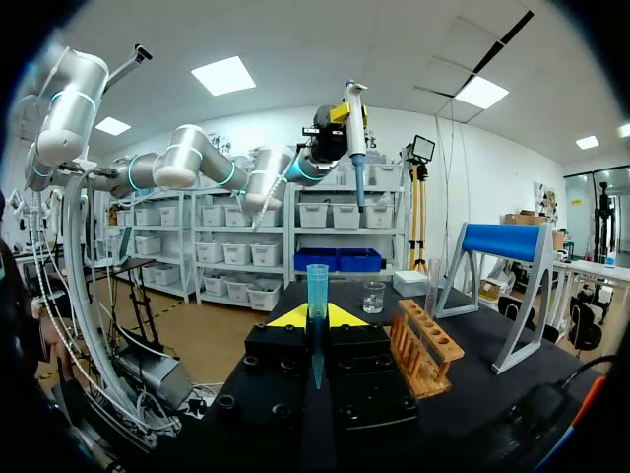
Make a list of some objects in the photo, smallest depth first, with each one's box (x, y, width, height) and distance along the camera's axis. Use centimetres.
1. wooden test tube rack: [390, 300, 74, 98]; 31.2 cm
2. white box: [330, 204, 30, 25]; 192.9 cm
3. white box: [365, 204, 29, 25]; 193.3 cm
4. blue plastic bin: [339, 248, 43, 24]; 193.9 cm
5. white plastic bin: [247, 279, 35, 32]; 194.0 cm
6. white plastic bin: [371, 164, 31, 25]; 196.7 cm
7. white box: [297, 203, 32, 25]; 197.3 cm
8. blue plastic bin: [294, 248, 44, 24]; 201.6 cm
9. white metal shelf: [196, 262, 88, 12]; 206.6 cm
10. white box: [197, 242, 27, 21]; 207.4 cm
11. white box: [225, 280, 26, 23]; 207.9 cm
12. white box: [222, 243, 30, 22]; 209.2 cm
13. white box: [251, 242, 32, 25]; 209.4 cm
14. white box: [224, 206, 28, 21]; 213.9 cm
15. white box: [202, 206, 23, 21]; 214.0 cm
16. white box: [203, 276, 24, 21]; 215.1 cm
17. white box: [135, 209, 25, 17]; 216.4 cm
18. white box: [135, 236, 26, 19]; 217.3 cm
19. white box: [154, 265, 26, 21]; 223.1 cm

